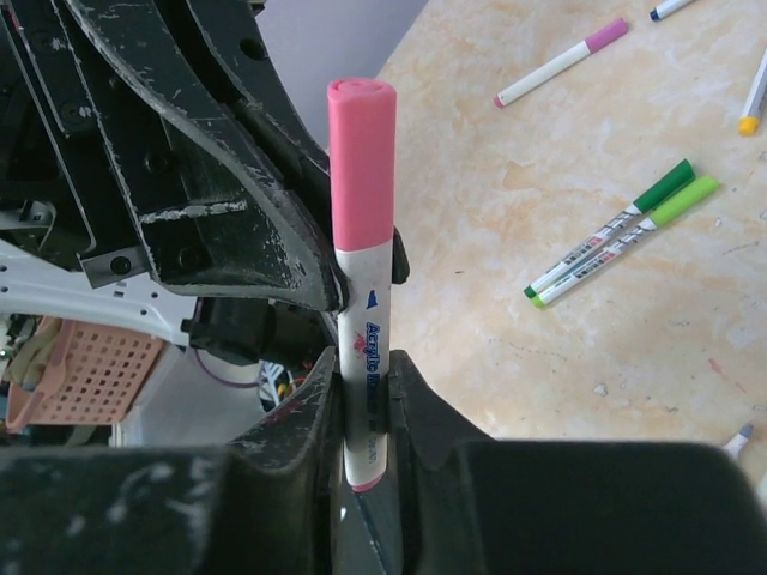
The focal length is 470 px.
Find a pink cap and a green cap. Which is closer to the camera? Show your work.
Pink cap: pixel (361, 104), depth ≈ 8.2 cm
Green cap: pixel (680, 176), depth ≈ 31.0 cm
Comparison: 8.2 < 31.0
Closer to the camera: pink cap
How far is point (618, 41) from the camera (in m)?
0.387
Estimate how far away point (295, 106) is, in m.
0.690
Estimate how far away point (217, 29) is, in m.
0.127
